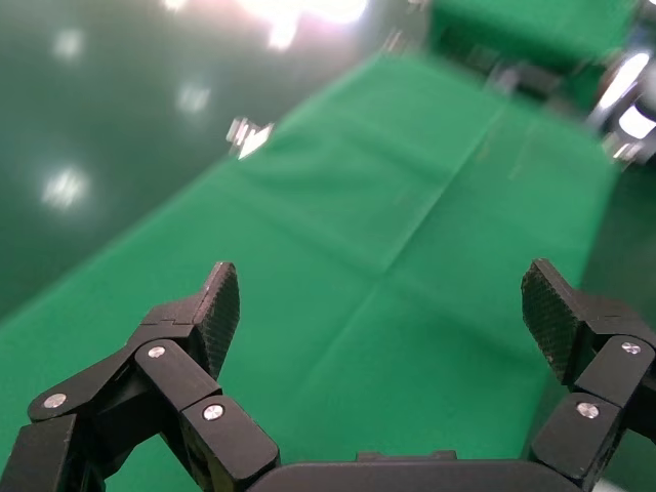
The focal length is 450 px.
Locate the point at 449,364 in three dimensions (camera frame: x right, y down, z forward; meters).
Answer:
(0.161, 0.157, 0.581)

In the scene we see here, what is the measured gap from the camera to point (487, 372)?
0.582 metres

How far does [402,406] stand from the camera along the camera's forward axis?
21.09 inches

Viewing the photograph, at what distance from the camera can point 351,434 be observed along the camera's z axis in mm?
507

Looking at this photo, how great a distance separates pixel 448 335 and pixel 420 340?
4.3 cm

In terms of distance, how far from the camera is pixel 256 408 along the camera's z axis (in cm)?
50.9

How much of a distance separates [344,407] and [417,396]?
0.309 ft

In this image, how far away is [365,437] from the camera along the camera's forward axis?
507 mm

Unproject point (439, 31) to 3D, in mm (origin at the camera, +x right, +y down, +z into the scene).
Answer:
(392, -756, 1552)

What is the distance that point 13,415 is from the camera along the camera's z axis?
18.43 inches

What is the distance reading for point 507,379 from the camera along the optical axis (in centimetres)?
57.9

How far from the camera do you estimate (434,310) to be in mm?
633

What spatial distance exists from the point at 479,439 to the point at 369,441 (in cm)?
13.6

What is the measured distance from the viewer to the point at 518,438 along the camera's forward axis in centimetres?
52.9

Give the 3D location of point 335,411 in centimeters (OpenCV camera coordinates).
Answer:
(0.9, 19.4, 52.0)

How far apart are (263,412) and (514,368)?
337mm

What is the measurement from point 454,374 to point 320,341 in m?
0.181
